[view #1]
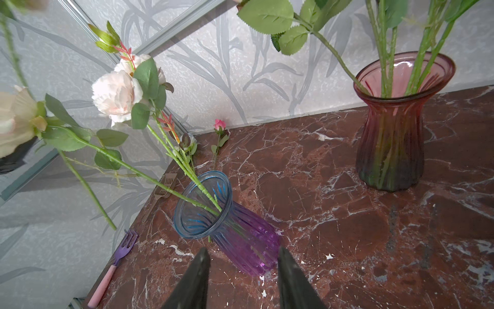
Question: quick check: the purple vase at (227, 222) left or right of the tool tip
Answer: left

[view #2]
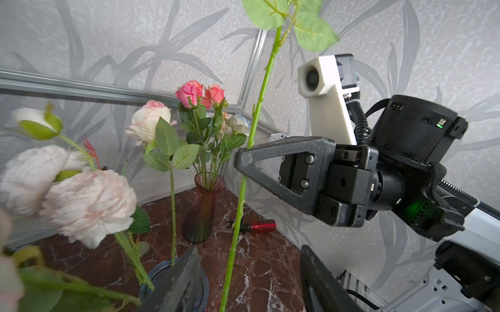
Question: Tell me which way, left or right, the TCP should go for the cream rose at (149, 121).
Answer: left

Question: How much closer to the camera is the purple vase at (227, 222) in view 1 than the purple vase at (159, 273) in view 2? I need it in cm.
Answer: 4.6

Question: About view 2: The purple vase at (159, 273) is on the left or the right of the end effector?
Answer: left

